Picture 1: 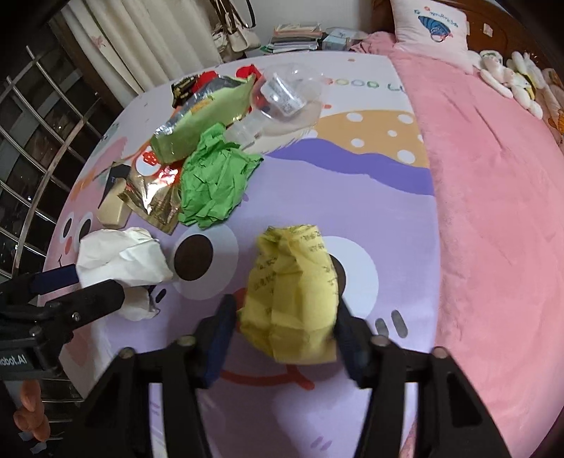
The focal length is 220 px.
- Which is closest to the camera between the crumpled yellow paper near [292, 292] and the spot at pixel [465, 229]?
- The crumpled yellow paper near [292, 292]
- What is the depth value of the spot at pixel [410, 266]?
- ~13.0 cm
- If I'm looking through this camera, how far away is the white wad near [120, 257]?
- ~11.1 cm
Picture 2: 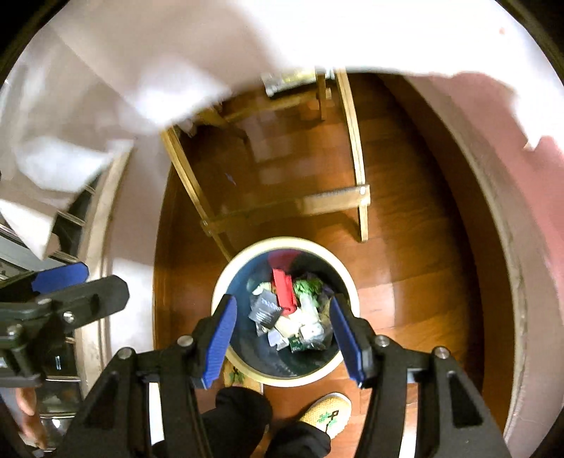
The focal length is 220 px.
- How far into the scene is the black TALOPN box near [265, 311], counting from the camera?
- ~43.4 cm
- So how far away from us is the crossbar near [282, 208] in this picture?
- ~47.7 cm
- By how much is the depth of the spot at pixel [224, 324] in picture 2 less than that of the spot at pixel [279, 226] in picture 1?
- 6.8 cm
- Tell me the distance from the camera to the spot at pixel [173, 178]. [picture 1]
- ~19.4 cm
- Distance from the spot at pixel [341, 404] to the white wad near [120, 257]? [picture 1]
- ~17.2 cm
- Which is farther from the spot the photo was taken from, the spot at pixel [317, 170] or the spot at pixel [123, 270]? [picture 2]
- The spot at pixel [317, 170]
